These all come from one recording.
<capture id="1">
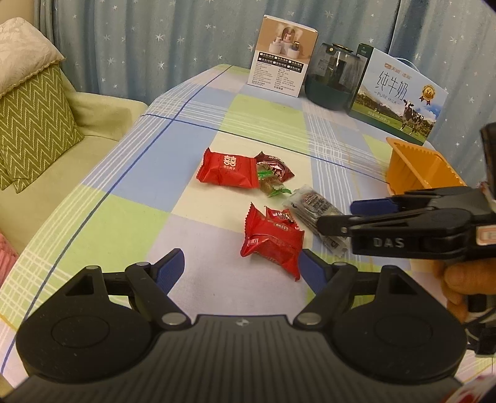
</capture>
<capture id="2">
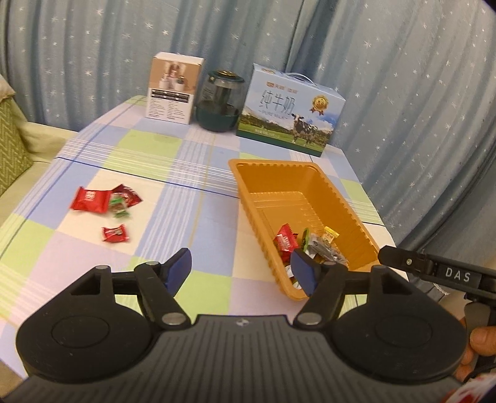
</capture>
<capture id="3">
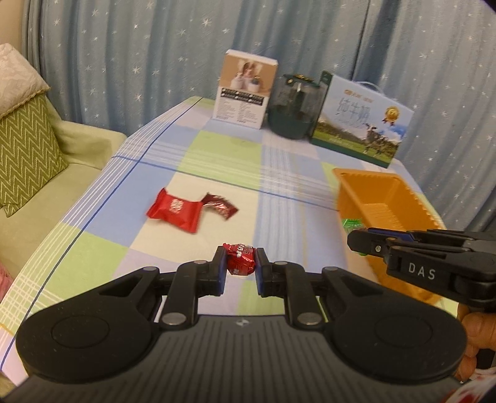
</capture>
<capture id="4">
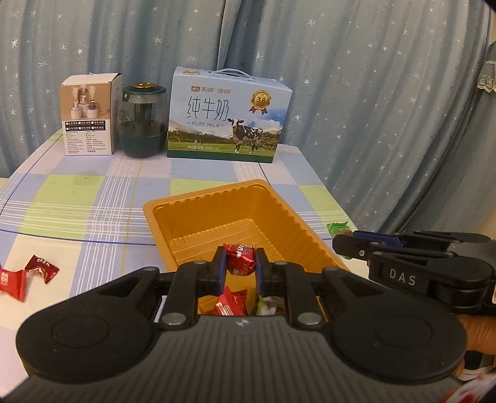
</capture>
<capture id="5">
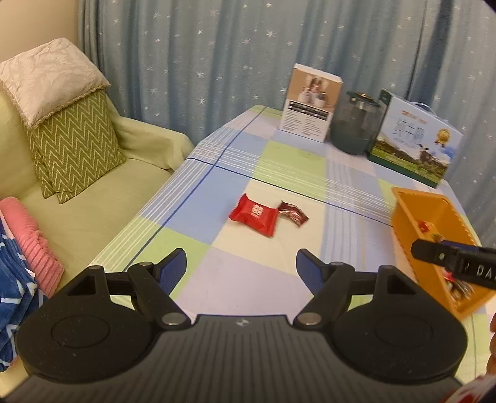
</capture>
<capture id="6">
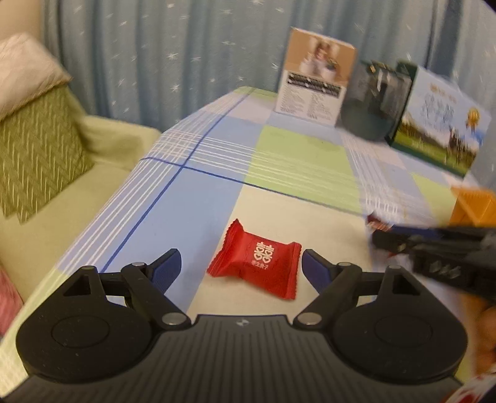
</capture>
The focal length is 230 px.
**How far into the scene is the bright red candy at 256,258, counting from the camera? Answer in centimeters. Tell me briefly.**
Estimated at 16.1 cm.

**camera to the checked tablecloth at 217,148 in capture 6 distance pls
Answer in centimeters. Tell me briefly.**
It's roughly 30.9 cm from the lens.

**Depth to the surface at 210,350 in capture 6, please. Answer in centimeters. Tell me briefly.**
4.8 cm from the camera.

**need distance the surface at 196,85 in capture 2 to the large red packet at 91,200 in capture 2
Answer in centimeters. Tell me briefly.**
Somewhere around 41.1 cm.

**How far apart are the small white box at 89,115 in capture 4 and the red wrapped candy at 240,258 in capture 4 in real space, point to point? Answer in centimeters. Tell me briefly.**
That's roughly 49.8 cm.

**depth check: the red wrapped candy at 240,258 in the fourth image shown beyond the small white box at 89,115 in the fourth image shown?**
no

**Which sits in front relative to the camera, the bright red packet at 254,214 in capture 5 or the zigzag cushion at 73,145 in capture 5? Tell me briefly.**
I'd say the bright red packet.

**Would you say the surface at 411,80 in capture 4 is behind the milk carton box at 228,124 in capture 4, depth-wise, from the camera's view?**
yes

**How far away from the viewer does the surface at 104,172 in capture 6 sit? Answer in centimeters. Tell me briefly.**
75.1 cm from the camera.

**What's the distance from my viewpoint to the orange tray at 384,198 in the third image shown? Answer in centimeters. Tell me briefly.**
It's roughly 44.0 cm from the lens.

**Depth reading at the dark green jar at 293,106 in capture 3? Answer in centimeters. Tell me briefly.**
54.8 cm from the camera.

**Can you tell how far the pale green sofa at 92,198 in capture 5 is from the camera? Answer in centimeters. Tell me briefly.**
It's about 76.0 cm away.

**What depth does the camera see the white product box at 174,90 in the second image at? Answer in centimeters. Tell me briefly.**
Depth: 56.5 cm.

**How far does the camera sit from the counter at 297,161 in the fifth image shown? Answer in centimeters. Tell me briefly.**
50.6 cm from the camera.

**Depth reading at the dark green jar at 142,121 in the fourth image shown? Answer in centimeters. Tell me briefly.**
About 45.8 cm.

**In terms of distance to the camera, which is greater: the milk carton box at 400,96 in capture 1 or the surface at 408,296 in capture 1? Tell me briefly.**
The milk carton box at 400,96 in capture 1 is the farther one.

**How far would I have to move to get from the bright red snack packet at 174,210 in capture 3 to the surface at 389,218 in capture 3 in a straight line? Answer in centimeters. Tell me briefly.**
I'd say 41.6 cm.

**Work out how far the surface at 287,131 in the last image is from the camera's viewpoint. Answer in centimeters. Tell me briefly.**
I'd estimate 38.7 cm.

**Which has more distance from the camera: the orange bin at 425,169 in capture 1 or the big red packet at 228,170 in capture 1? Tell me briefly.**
Looks like the orange bin.

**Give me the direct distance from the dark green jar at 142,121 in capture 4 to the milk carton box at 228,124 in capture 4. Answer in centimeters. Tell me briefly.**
Estimated: 19.6 cm.

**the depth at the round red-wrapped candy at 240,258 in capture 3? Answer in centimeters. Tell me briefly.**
Roughly 13.6 cm from the viewpoint.

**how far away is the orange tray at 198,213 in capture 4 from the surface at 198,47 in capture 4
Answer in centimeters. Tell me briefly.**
About 45.0 cm.

